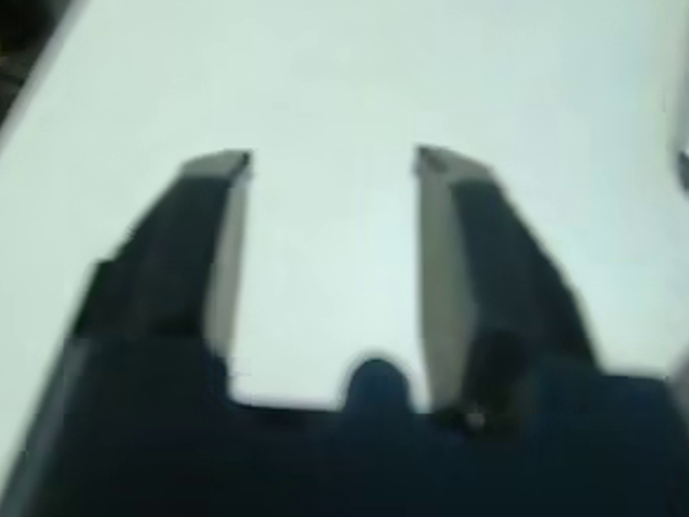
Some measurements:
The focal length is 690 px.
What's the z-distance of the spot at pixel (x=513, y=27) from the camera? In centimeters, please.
35.1 centimeters

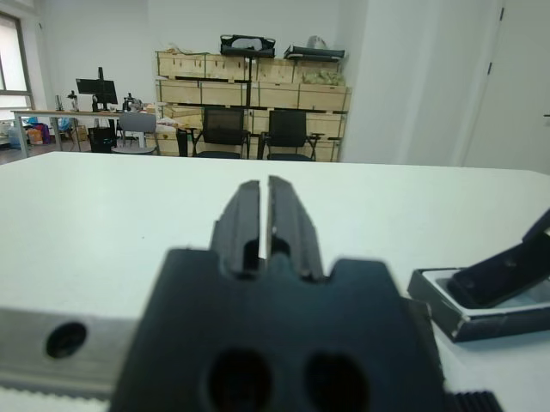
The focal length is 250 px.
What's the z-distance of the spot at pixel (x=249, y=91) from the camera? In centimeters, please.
292.1 centimeters

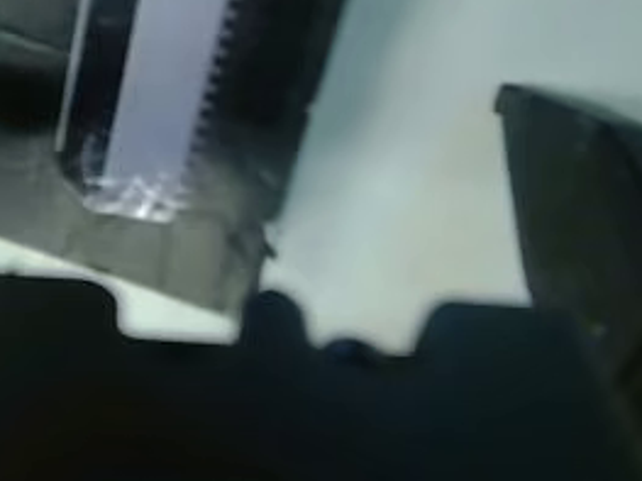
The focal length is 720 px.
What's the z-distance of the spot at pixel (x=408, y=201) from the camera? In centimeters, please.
14.8 centimeters

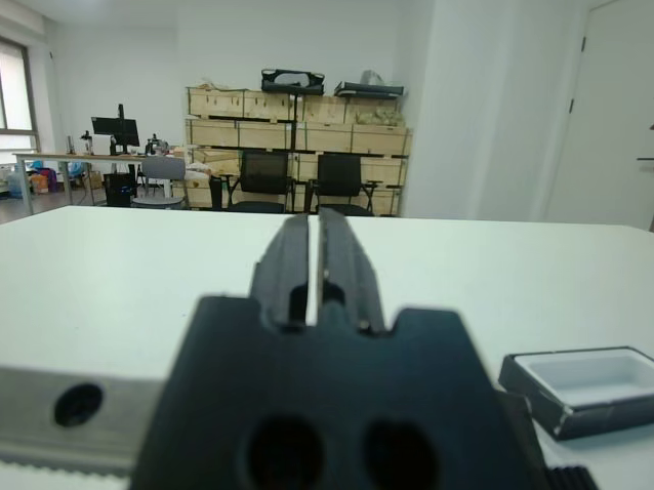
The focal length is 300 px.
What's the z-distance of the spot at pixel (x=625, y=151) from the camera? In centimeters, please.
202.7 centimeters

